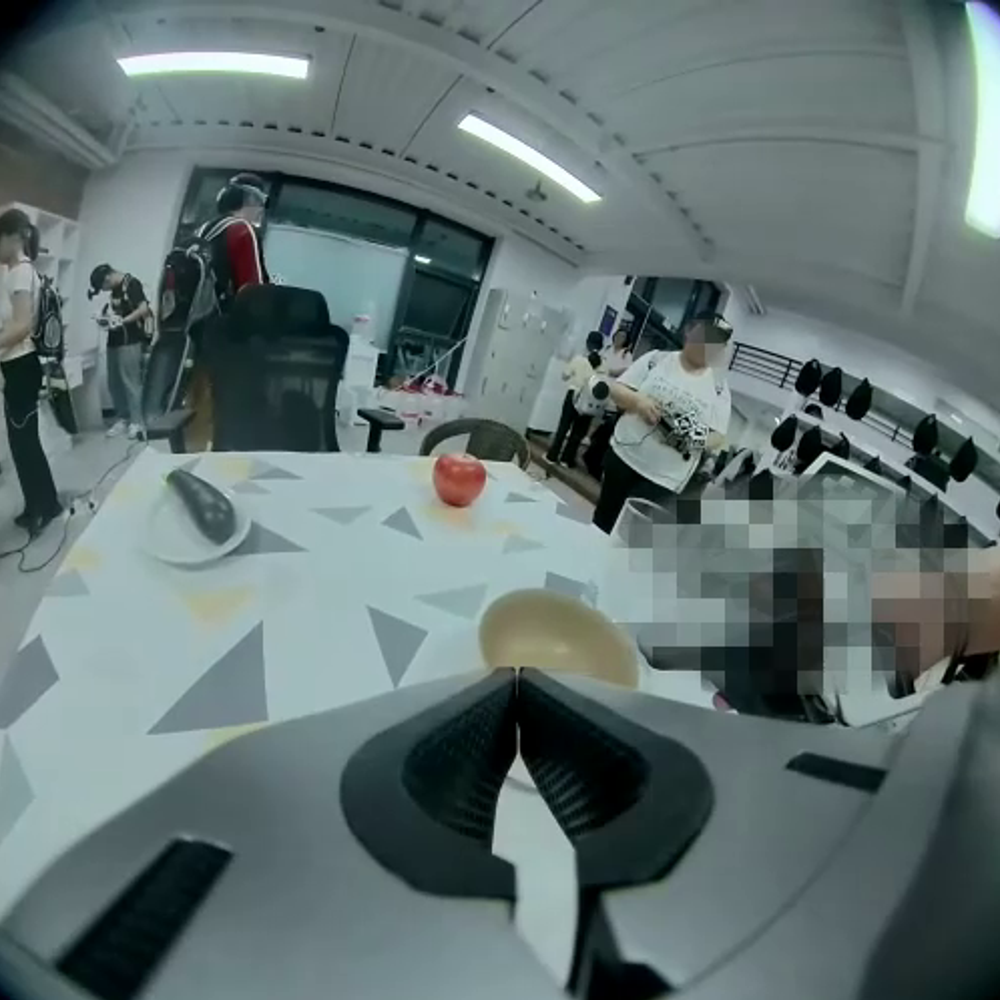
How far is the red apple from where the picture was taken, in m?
0.418
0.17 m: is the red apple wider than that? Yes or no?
no
